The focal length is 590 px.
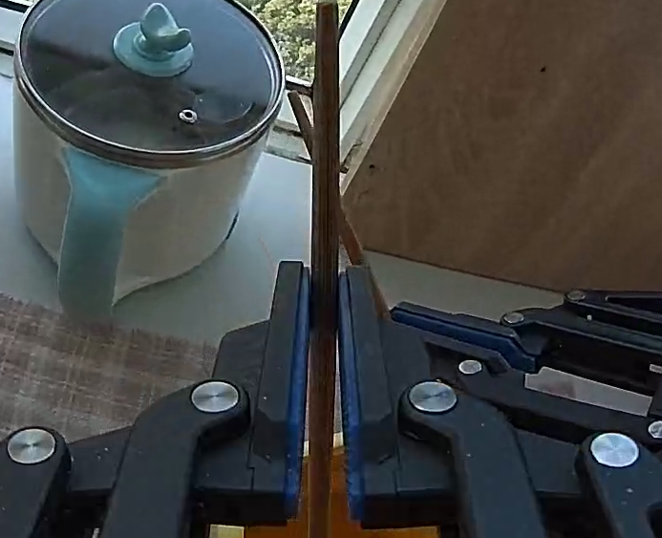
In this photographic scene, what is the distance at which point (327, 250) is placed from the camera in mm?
129

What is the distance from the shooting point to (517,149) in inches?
16.91

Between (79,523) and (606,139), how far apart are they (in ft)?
1.488

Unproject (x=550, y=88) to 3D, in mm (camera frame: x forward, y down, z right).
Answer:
(389, -124, 159)

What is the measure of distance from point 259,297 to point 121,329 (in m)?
0.108

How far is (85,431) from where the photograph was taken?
34.1cm

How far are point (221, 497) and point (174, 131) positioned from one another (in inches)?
10.00

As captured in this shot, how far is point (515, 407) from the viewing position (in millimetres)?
153

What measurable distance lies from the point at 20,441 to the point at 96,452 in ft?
0.036

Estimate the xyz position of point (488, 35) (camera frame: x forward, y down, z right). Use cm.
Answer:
(35.7, -15.0, 10.6)

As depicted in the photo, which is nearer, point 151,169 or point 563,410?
point 563,410

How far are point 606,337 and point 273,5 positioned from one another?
409 mm

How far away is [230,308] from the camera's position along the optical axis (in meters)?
0.431

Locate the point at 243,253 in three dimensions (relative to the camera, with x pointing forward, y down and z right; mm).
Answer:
(459, -11, -68)

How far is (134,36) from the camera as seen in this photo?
0.317 m

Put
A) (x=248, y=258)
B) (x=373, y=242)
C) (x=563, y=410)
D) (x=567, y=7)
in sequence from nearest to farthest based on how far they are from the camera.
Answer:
(x=563, y=410)
(x=567, y=7)
(x=248, y=258)
(x=373, y=242)

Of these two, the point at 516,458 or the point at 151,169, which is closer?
the point at 516,458

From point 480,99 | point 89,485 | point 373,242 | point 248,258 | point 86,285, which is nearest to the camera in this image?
point 89,485

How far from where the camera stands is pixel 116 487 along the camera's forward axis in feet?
0.222

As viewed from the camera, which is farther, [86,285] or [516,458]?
[86,285]

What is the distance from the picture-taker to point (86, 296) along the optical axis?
307 millimetres

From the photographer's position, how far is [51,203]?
0.321 meters

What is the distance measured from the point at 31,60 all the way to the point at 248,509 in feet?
0.966
